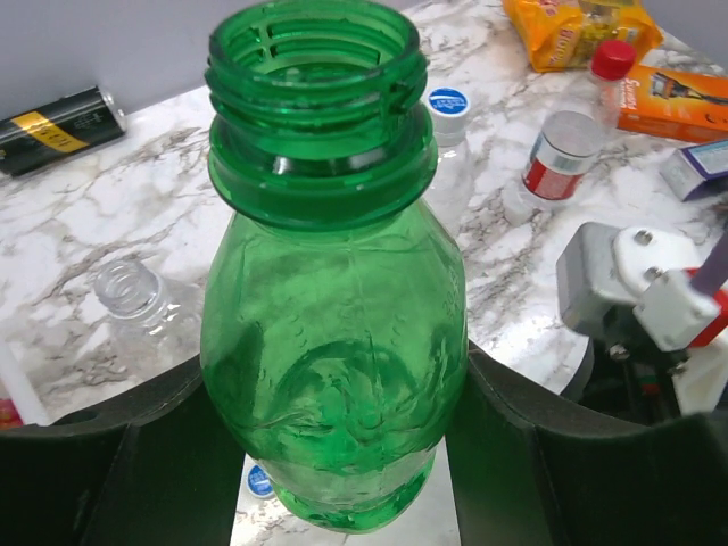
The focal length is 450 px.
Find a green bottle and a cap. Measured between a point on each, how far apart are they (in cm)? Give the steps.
Green bottle: pixel (334, 336), depth ≈ 7.2 cm
Cap: pixel (615, 56), depth ≈ 35.7 cm
Offset across the image ≈ 28.0 cm
Depth offset = 35.7 - 7.2 = 28.5 cm
Straight-line distance = √(offset across the image² + depth offset²) = √(28.0² + 28.5²) = 40.0 cm
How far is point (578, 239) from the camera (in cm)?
16.7
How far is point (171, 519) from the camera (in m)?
0.08
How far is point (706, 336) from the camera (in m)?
0.14
